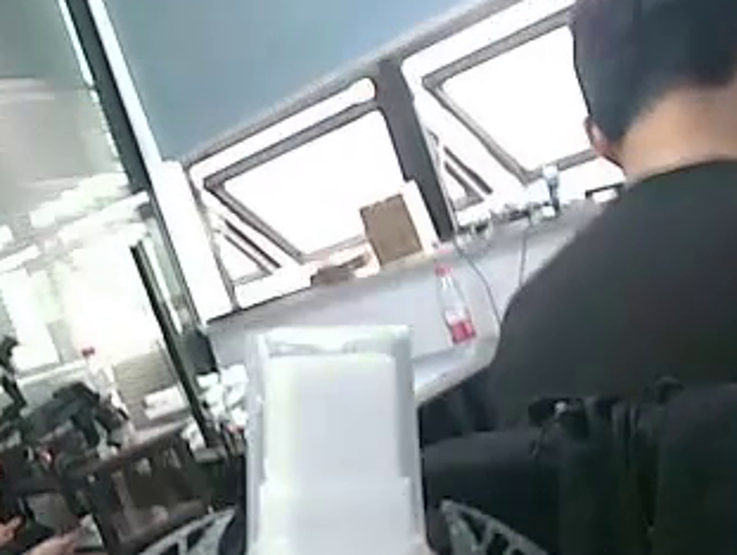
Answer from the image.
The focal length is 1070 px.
The depth at the spot at (178, 281) is 3.28 m.
The direct distance between the spot at (178, 281) and the spot at (169, 88) works out to 0.57 m.
From where the picture was taken, the spot at (280, 43) is about 3.00 m away.
In terms of distance to the camera, between the spot at (24, 148) and the spot at (693, 81) the larger belongs to the spot at (24, 148).
The camera is separated from the spot at (129, 224) by 3.57 m.
Out of the spot at (169, 88) and the spot at (387, 15), the one further from the camera is the spot at (169, 88).
